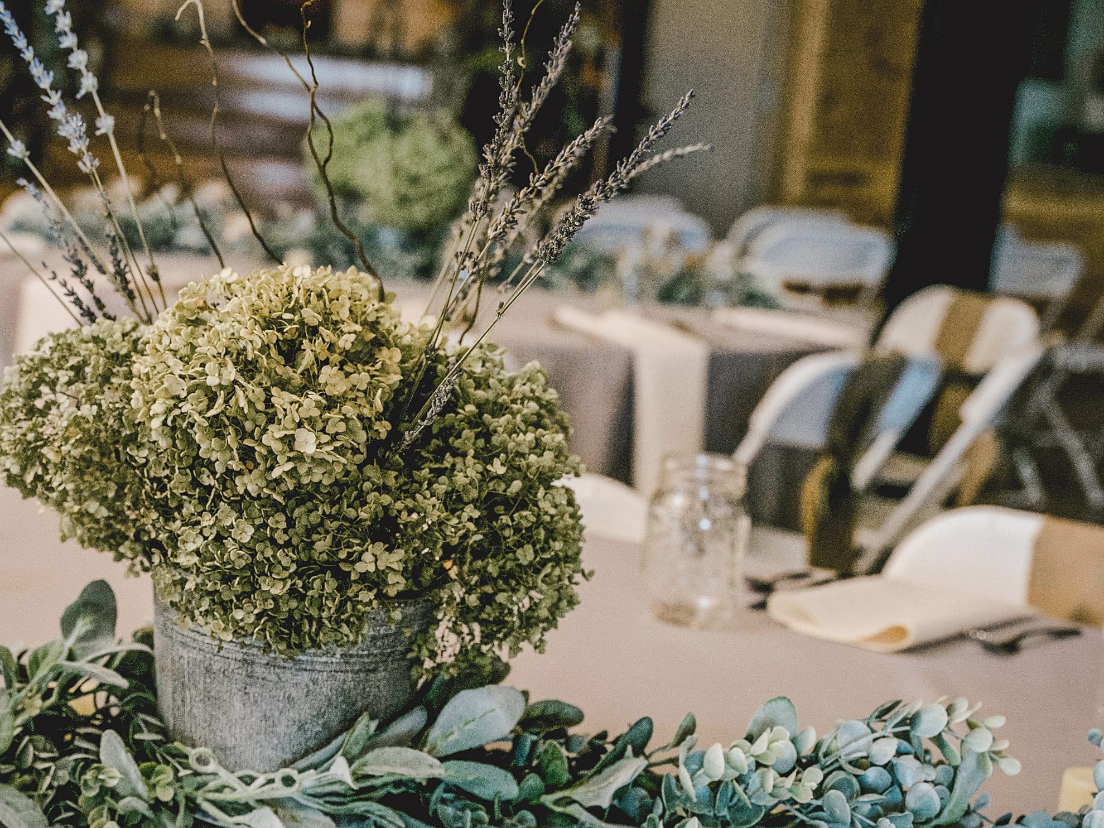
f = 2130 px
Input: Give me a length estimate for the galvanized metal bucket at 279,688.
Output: About 0.14 meters.
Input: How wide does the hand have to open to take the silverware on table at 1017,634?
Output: About 0.03 meters, judging by the image.
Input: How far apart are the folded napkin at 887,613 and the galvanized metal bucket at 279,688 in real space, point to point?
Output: 0.64 meters or so.
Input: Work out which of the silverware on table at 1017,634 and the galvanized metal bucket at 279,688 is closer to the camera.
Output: The galvanized metal bucket is closer.
